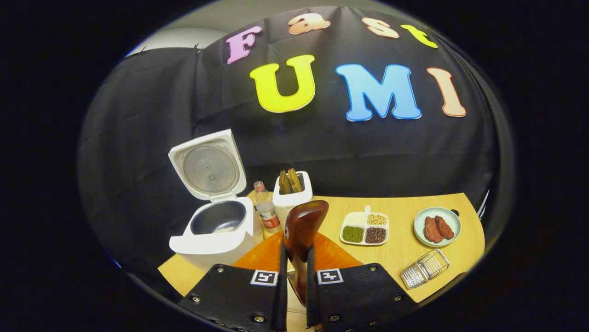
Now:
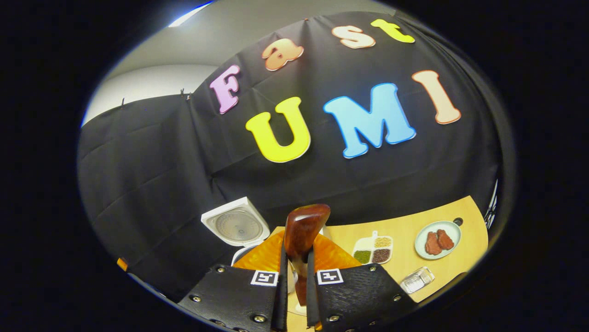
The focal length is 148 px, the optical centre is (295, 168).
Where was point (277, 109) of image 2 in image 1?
[288, 63]
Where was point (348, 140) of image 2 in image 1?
[354, 102]
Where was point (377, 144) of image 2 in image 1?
[382, 114]
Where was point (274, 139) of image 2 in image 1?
[275, 89]
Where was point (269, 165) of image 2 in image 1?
[262, 116]
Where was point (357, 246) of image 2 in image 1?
[347, 221]
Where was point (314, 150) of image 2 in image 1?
[316, 106]
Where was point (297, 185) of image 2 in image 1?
[288, 143]
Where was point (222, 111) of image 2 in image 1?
[229, 62]
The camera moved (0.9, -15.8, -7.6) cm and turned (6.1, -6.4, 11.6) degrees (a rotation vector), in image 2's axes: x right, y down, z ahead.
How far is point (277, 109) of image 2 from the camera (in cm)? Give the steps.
Same point in image 1: (288, 63)
Lens distortion: too large to triangulate
Estimated depth ≈ 64.5 cm
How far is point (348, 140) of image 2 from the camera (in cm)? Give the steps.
Same point in image 1: (354, 102)
Lens distortion: too large to triangulate
Estimated depth ≈ 59.7 cm
